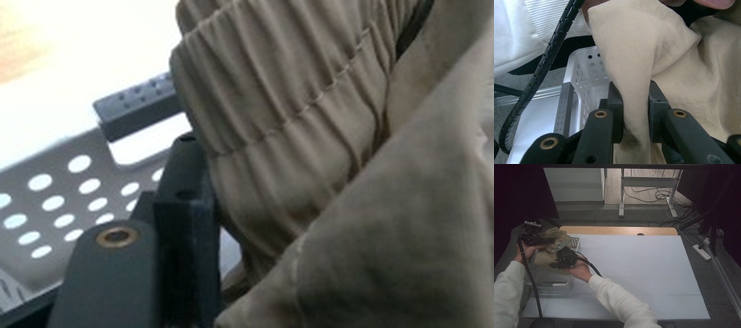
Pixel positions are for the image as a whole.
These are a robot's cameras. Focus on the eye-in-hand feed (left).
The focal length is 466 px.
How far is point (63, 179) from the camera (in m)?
0.174
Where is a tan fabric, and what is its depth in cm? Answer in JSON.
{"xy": [386, 307], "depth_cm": 6.0}
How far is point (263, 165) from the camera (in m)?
0.086
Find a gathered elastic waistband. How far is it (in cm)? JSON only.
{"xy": [310, 92], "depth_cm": 8.4}
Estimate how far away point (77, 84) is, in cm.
26.1
